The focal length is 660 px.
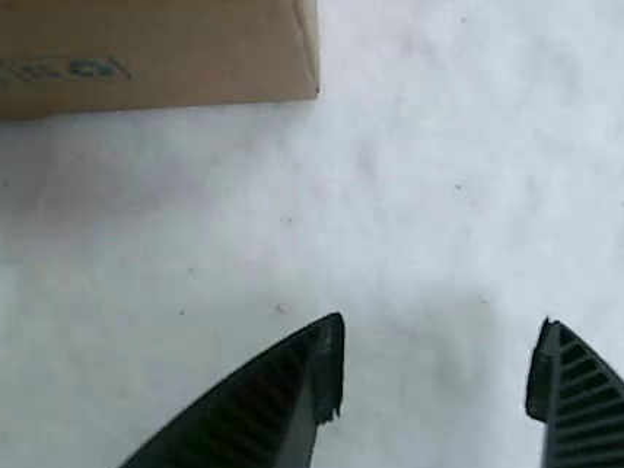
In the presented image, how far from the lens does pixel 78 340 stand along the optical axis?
0.178 metres

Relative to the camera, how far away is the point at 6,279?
0.182 m

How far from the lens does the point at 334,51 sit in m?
0.184

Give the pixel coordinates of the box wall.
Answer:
[96,37]

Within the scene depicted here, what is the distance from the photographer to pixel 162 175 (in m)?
0.183

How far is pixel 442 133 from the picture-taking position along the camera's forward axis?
7.02 inches

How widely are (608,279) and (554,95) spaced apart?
0.052 metres

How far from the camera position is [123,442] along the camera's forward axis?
6.80 inches

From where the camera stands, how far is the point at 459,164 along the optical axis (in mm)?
176

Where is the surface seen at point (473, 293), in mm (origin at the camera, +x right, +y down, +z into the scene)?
(43, 16, 170)

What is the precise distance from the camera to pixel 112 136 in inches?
7.32

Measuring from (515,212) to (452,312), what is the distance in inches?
1.27

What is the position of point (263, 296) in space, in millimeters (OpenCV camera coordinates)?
(-13, 17, 174)

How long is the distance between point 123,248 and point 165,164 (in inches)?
0.99
